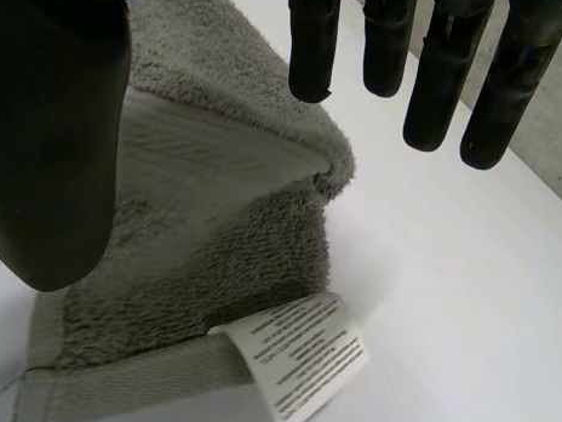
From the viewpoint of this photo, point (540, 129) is 655 mm away.
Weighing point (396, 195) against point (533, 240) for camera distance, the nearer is point (396, 195).
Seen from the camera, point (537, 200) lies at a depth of 609 mm.
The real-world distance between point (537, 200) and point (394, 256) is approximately 322 mm.
